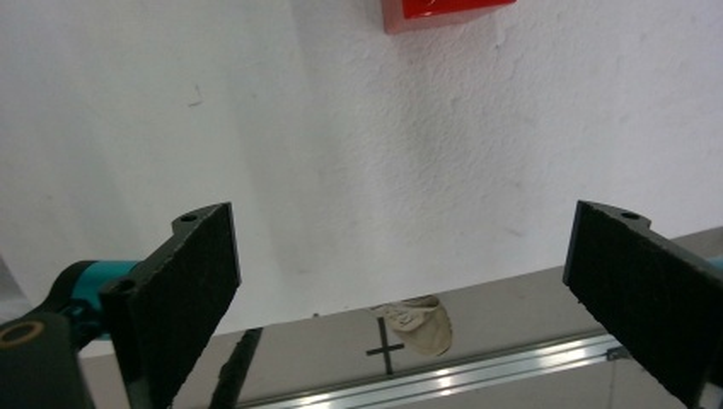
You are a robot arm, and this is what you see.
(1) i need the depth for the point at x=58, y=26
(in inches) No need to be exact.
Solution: About 5 in
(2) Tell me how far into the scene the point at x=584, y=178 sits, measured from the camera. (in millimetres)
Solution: About 167 mm
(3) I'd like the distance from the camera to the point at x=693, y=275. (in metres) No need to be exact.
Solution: About 0.06 m
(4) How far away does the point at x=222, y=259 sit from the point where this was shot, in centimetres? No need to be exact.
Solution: About 9 cm
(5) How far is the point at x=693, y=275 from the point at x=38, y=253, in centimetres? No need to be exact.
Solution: About 21 cm
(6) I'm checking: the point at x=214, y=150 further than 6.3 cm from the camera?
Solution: Yes
